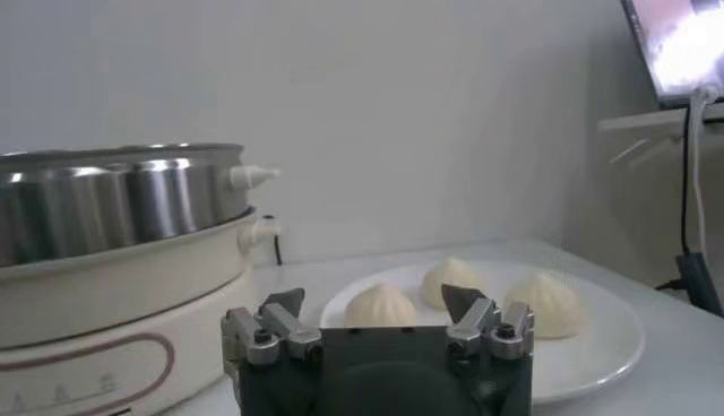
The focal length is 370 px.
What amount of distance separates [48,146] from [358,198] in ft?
1.855

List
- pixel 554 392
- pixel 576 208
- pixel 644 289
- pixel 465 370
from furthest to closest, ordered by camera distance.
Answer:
pixel 576 208
pixel 644 289
pixel 554 392
pixel 465 370

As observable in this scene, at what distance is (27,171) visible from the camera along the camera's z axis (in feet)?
0.770

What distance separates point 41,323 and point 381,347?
0.810 ft

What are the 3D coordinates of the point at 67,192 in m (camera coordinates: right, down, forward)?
(-0.197, -0.015, 0.244)

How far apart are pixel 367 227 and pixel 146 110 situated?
0.458 m

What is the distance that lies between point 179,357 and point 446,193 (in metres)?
0.581

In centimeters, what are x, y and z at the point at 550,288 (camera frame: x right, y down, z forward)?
(19.4, 7.7, 38.7)

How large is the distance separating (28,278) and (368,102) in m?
0.578

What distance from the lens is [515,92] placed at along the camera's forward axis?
29.39 inches

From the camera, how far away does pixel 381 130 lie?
0.720 meters

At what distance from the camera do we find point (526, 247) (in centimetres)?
71.2

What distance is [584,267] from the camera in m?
0.575

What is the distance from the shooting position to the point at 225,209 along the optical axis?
0.341 meters

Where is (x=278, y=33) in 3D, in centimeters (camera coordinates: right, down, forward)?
(-15.3, -32.3, 66.1)

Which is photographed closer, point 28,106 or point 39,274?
point 39,274

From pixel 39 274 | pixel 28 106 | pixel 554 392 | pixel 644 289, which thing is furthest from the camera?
pixel 28 106

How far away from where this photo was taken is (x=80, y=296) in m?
0.255

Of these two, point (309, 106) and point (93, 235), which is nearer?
point (93, 235)

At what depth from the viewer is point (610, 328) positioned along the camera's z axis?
0.366 meters

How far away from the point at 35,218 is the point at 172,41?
52.2 cm

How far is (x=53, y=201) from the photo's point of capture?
0.241 m

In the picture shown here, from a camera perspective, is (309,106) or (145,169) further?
(309,106)
